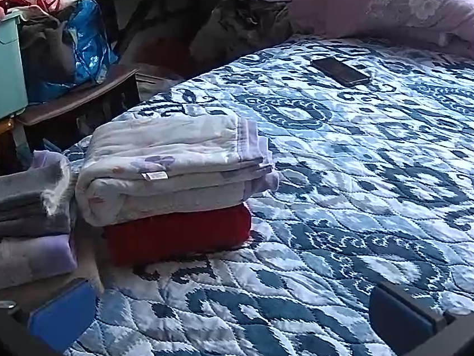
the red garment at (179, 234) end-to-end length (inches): 7.0
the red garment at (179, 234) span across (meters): 0.053
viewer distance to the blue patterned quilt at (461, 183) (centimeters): 61.7
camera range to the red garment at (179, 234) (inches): 19.8
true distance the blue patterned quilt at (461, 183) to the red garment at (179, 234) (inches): 18.0
